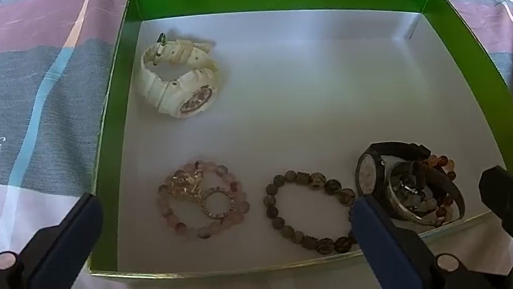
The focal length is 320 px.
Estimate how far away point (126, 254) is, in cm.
18.3
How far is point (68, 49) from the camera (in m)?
0.295
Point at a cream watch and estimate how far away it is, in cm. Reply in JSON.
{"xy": [189, 95], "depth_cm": 21.3}
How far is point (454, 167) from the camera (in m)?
0.188
